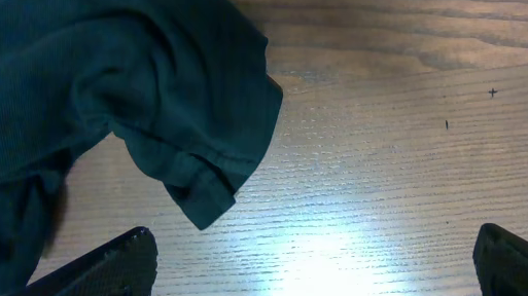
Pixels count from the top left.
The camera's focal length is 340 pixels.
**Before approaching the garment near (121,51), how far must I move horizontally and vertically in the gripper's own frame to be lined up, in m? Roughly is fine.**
0.10 left / 0.03 up

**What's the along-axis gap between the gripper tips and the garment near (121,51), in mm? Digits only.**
108

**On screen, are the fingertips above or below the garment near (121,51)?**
below

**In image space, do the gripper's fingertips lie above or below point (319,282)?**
above

